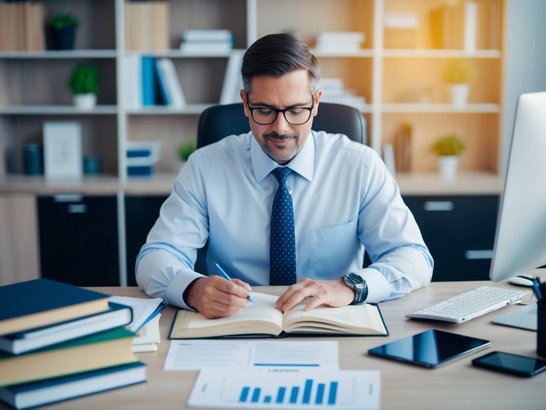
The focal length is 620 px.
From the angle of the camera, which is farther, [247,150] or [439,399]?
[247,150]

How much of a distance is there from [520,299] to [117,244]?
219 centimetres

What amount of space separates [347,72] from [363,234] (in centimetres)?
193

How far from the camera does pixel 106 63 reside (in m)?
3.44

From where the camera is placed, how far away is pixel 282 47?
1572mm

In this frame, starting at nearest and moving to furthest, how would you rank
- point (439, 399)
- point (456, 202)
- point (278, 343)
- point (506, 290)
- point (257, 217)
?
point (439, 399) < point (278, 343) < point (506, 290) < point (257, 217) < point (456, 202)

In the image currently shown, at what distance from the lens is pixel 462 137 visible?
3527 mm

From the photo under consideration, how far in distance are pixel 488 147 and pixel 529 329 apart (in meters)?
2.51

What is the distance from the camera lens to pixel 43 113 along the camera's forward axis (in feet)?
11.1

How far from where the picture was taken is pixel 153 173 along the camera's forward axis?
3401mm

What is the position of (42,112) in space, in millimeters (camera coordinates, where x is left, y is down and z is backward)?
(1194, -480, -3210)

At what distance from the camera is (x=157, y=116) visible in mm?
3505

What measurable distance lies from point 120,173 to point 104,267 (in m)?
0.49

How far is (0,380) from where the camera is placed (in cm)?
90

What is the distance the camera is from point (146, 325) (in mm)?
1187

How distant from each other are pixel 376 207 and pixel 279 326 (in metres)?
0.64

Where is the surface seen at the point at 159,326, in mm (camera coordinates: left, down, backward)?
(223, 239, -1220)

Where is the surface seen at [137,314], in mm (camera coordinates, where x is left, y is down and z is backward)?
(264, 213, -1204)

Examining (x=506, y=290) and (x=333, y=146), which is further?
(x=333, y=146)

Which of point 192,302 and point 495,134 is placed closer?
point 192,302

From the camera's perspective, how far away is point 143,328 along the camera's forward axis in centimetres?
117

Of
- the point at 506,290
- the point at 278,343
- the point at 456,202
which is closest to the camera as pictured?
the point at 278,343

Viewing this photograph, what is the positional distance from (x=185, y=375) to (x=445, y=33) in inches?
110
